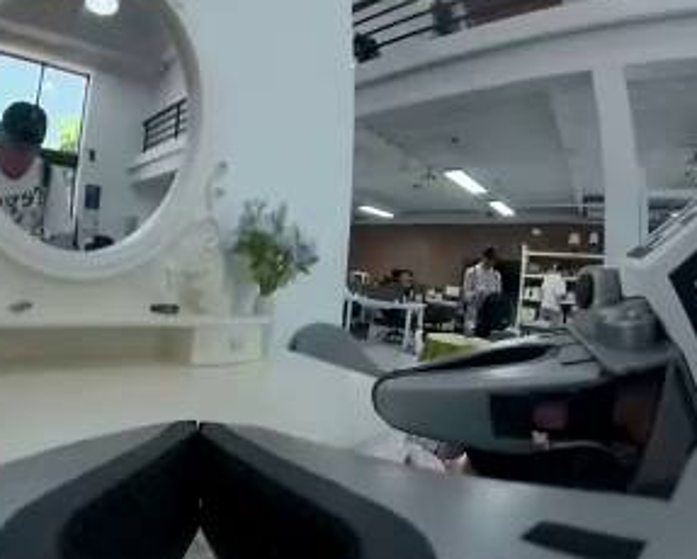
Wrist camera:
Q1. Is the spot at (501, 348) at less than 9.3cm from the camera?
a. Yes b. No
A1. b

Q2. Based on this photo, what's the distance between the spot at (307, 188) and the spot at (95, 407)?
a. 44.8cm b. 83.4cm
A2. b

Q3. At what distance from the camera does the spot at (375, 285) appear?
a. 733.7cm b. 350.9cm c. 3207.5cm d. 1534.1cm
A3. a

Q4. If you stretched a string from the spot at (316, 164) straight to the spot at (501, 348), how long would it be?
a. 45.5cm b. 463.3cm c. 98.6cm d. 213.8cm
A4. c

